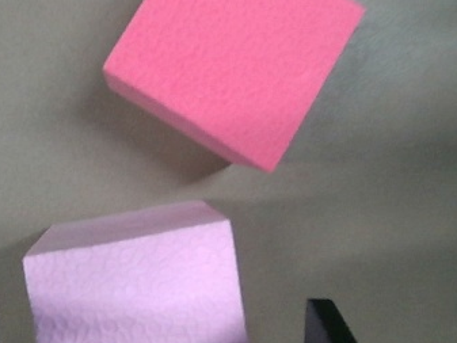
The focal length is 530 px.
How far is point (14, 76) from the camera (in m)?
0.208
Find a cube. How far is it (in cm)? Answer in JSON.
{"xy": [227, 52], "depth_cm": 15.8}
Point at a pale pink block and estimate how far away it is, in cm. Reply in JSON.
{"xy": [133, 292], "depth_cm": 15.0}
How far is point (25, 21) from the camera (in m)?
0.210
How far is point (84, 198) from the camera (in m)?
0.210
